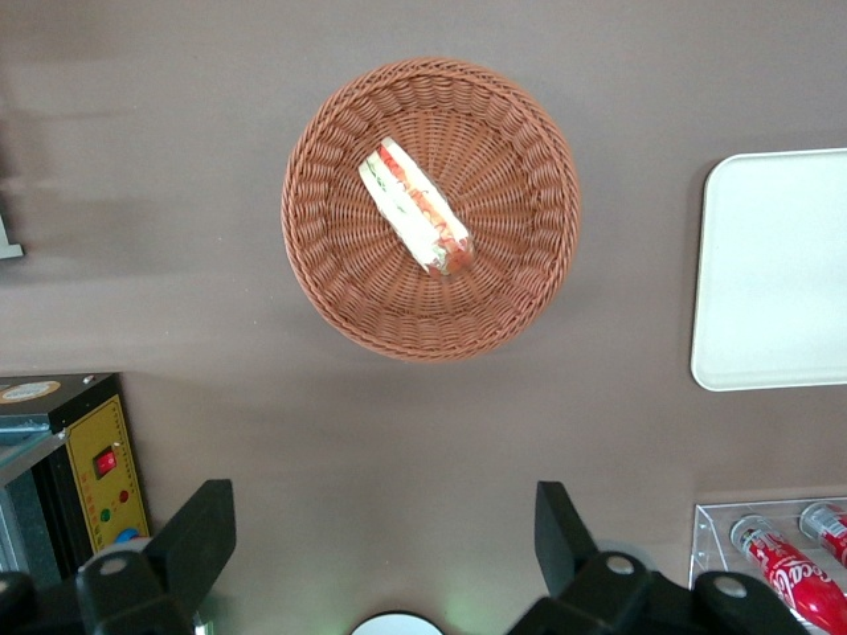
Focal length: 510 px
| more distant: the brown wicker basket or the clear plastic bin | clear plastic bin |
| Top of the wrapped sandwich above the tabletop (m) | 0.127 |
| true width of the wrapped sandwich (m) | 0.052 |
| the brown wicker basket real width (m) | 0.290 |
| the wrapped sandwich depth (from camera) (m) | 0.452 |
